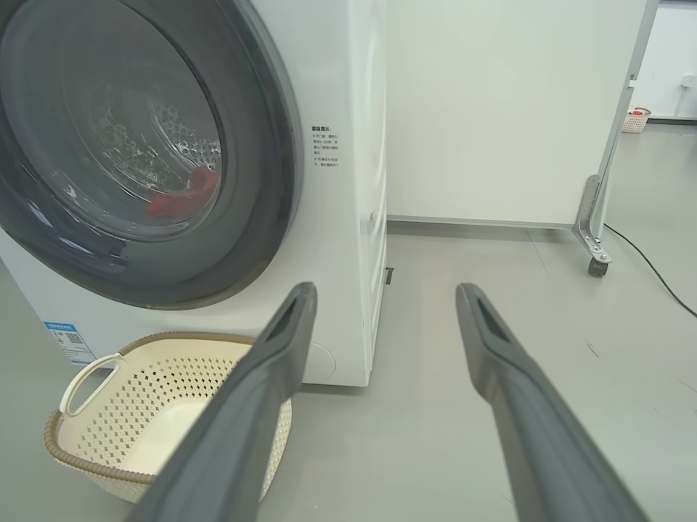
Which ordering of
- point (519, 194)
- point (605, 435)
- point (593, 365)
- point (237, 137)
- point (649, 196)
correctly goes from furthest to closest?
point (649, 196), point (519, 194), point (593, 365), point (605, 435), point (237, 137)

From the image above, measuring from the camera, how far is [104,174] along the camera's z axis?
1.798 ft

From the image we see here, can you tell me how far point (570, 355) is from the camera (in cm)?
68.1

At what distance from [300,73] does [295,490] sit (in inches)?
21.31

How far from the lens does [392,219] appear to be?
1.124 m

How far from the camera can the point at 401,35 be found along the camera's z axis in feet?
2.903

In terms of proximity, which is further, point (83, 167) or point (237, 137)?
point (83, 167)

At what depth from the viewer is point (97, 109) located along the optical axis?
19.45 inches

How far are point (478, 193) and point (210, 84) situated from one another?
0.831 metres

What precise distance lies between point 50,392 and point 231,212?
1.878 feet

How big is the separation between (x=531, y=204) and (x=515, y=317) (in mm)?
399

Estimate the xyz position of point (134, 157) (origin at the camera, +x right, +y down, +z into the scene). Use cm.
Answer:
(-30.2, -14.6, 52.5)

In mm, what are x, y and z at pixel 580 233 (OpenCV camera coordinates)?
(688, -86, 1008)

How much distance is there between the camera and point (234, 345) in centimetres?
57.5

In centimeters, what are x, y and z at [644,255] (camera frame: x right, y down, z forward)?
(89.7, -2.0, 100.1)

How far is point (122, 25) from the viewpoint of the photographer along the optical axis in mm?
403

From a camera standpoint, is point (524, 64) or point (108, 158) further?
point (524, 64)

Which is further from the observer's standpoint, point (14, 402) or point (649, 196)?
point (649, 196)

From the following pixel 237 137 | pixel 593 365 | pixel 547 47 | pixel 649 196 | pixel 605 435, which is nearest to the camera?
pixel 237 137

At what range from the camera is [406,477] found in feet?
1.627

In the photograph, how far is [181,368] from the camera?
608mm

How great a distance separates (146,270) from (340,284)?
0.901ft

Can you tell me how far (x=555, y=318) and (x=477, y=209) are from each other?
40.8 centimetres
